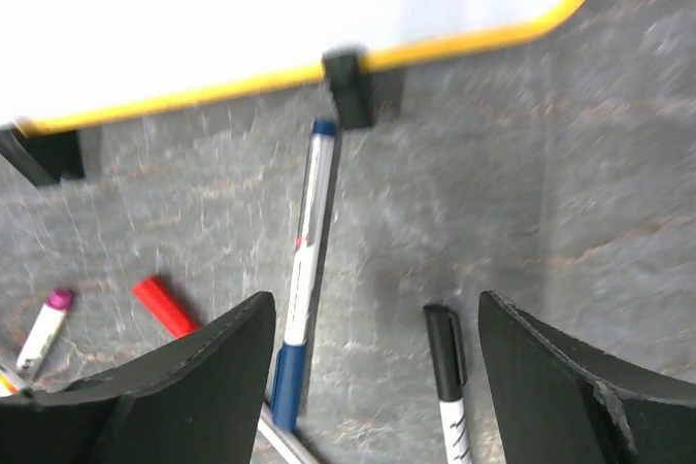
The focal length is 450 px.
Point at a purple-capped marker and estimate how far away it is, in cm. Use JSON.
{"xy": [54, 311], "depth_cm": 22.4}
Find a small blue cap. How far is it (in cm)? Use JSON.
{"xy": [324, 126], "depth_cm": 18.9}
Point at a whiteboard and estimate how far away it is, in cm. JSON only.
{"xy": [81, 62], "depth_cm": 17.1}
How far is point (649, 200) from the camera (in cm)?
17.6
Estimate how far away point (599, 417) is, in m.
0.068
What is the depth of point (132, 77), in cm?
17.4
